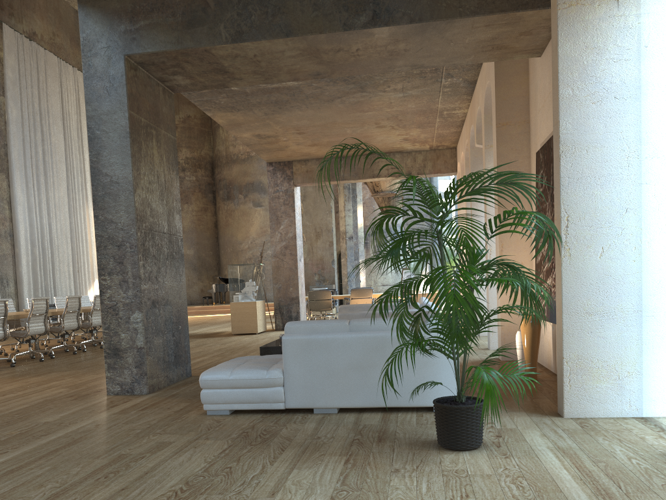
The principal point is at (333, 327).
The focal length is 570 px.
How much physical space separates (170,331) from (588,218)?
430cm

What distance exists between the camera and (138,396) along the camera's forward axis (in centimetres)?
557

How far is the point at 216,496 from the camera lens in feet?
9.11

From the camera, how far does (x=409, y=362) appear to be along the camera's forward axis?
432 centimetres

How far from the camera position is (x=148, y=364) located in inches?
224

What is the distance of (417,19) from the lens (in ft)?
16.5

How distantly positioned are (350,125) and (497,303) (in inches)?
196

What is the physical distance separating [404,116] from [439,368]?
6.86 meters

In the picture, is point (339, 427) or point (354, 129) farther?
point (354, 129)

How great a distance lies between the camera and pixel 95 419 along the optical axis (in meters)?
4.63

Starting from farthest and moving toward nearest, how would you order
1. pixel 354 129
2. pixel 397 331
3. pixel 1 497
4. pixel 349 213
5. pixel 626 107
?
1. pixel 349 213
2. pixel 354 129
3. pixel 626 107
4. pixel 397 331
5. pixel 1 497

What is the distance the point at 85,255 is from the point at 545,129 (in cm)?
1729

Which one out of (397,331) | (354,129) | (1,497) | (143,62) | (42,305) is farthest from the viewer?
(354,129)

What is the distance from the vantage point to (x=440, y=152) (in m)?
12.5

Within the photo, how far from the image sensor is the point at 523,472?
114 inches

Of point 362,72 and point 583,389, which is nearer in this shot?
point 583,389

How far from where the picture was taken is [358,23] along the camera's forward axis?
5.10 meters

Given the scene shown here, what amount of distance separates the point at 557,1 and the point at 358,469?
329 centimetres

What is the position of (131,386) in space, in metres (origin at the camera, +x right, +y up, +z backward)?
(-2.00, -0.59, -5.69)

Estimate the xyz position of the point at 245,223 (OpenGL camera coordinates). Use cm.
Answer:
(-413, 490, -2700)

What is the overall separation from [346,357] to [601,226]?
6.60 feet

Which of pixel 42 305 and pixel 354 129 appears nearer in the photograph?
pixel 42 305

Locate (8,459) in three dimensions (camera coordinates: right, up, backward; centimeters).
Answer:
(-203, -83, -358)
